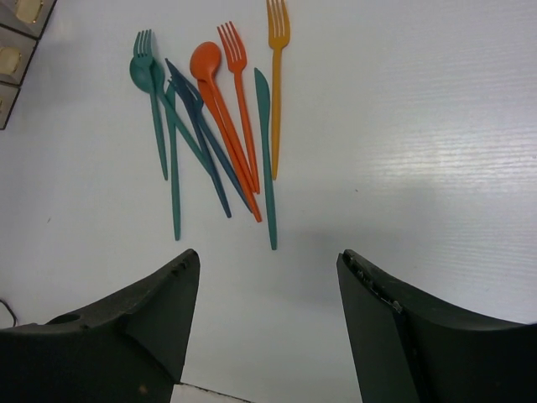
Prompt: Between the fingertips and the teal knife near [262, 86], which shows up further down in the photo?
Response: the fingertips

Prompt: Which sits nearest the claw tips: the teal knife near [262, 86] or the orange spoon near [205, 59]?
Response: the teal knife

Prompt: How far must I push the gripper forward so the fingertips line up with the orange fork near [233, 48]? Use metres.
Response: ~0.272 m

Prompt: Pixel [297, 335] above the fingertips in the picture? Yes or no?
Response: no

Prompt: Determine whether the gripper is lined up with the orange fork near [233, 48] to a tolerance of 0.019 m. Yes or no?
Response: no

